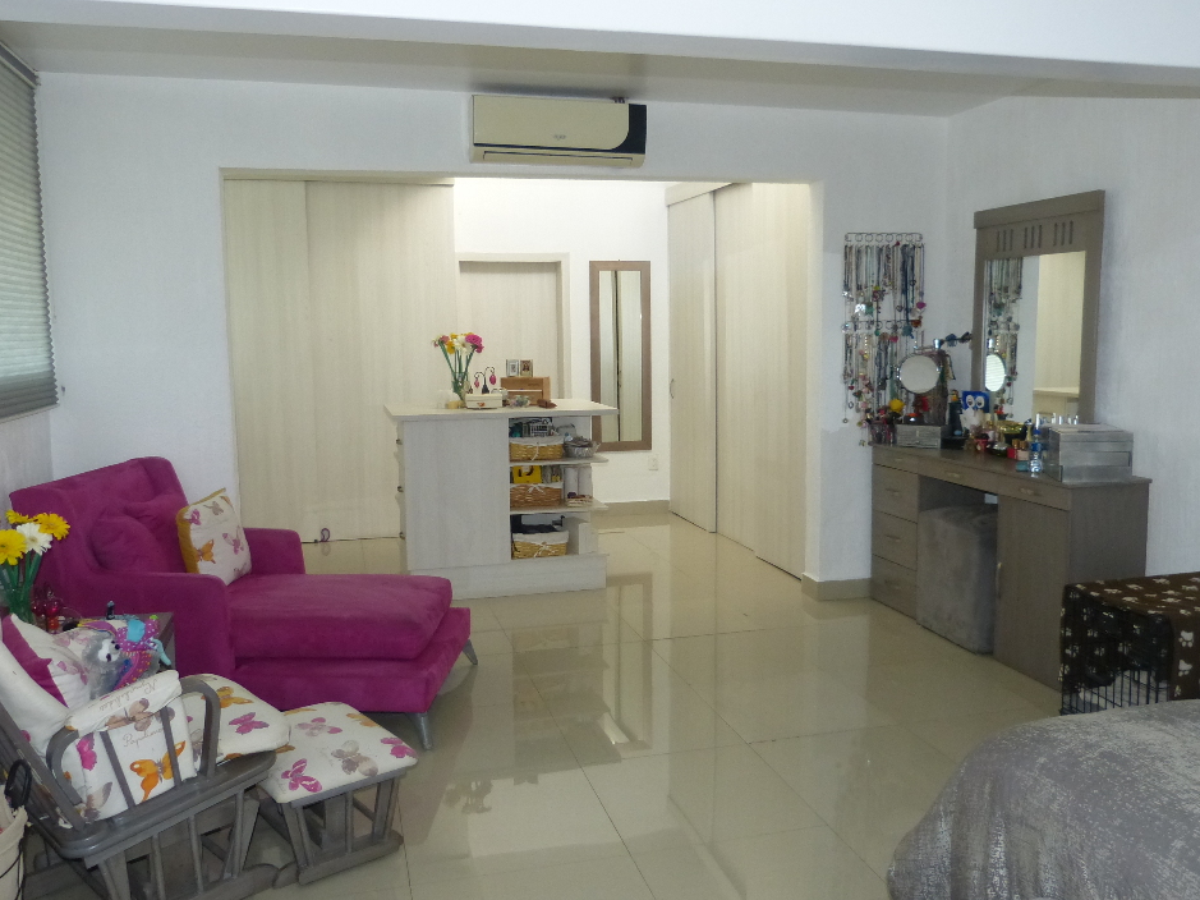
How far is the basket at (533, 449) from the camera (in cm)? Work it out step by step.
Opposite edges: (509, 449), (563, 447)
True size ≈ 30.8 cm
Size in the image = √((563 - 509)² + (449 - 447)²) = 54 px
Focal length ≈ 980 px
Depth = focal length × true size / size in the image = 980 × 30.8 / 54 = 559.0 cm
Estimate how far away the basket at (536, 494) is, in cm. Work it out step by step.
Opposite edges: (509, 497), (562, 494)
True size ≈ 30.4 cm
Size in the image = √((562 - 509)² + (497 - 494)²) = 53 px
Depth = focal length × true size / size in the image = 980 × 30.4 / 53 = 562.1 cm
